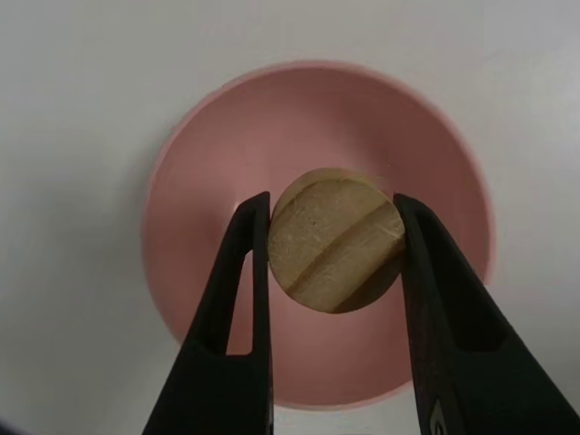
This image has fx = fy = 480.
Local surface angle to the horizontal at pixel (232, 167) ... 52 degrees
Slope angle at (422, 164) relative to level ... 61 degrees
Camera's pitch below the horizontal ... 79 degrees
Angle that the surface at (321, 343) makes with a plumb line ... 27 degrees
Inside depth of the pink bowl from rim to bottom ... 2.3 inches
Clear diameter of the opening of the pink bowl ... 5.5 inches
